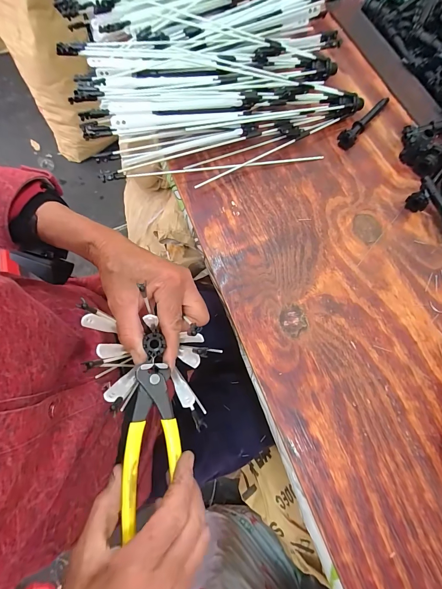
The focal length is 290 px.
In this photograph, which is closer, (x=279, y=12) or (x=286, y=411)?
(x=286, y=411)

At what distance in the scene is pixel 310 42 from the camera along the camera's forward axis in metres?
0.38

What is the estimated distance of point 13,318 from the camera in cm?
21.2

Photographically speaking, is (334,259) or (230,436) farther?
(230,436)

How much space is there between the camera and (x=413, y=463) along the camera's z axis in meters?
0.26

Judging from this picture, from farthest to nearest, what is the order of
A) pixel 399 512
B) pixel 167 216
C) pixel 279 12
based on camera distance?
pixel 167 216
pixel 279 12
pixel 399 512

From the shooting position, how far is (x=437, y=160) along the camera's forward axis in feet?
1.07

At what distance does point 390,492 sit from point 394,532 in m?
0.03

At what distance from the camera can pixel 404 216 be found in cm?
33.3

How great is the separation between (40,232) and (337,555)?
41.1 cm

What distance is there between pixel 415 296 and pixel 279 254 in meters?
0.15

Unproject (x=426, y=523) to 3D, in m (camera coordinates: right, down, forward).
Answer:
(0.176, 0.196, 0.249)

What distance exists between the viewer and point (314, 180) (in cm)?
35.1

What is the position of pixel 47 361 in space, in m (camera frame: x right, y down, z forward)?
(-0.146, 0.057, 0.244)

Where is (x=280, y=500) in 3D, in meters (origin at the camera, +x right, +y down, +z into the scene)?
(0.109, 0.380, 0.535)

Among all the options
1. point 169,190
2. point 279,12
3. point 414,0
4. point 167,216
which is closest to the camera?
point 279,12

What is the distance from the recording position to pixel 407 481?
0.26 metres

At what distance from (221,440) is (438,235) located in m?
0.41

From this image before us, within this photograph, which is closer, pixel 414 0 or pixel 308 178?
pixel 308 178

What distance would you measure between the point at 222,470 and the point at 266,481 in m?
0.12

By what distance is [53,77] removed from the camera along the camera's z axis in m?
0.88

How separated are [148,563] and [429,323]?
1.053 ft

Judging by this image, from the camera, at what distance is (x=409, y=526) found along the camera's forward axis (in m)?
0.25
